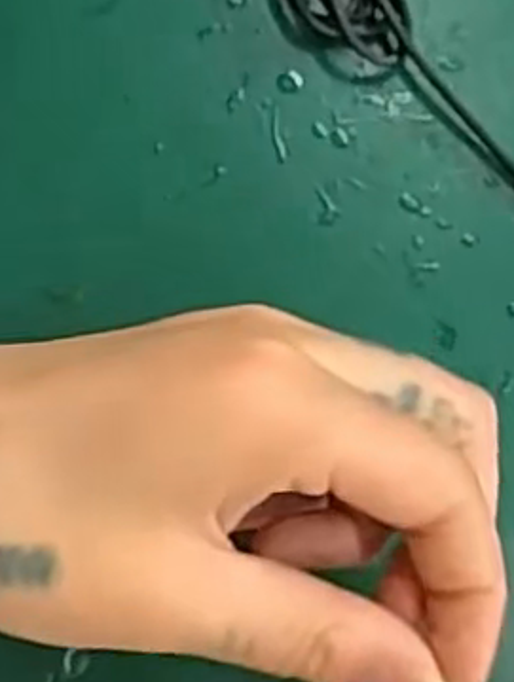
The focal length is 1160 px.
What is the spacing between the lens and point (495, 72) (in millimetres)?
296

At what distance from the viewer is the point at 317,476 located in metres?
0.213

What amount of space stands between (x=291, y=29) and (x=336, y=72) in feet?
0.055

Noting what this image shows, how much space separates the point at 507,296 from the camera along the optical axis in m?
0.290

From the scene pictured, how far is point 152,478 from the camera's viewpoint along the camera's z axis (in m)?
0.210

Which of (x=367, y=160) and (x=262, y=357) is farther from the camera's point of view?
(x=367, y=160)

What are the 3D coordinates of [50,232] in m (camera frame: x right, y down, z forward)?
(-0.053, -0.028, 0.296)

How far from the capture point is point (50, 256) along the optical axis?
29.6 cm

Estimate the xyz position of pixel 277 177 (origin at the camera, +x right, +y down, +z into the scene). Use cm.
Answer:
(0.5, -4.2, 29.4)

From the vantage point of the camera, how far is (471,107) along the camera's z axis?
0.295 metres

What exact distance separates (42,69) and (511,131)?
0.401ft

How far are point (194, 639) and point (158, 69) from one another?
0.480 ft

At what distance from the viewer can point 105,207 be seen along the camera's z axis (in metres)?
0.295

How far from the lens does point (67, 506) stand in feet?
0.688

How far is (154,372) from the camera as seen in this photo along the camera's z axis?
0.213 meters

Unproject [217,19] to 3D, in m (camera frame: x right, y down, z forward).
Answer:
(-0.011, -0.085, 0.299)

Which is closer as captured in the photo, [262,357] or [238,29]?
[262,357]

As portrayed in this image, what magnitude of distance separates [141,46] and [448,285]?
100 millimetres

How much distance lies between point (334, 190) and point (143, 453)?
110 mm
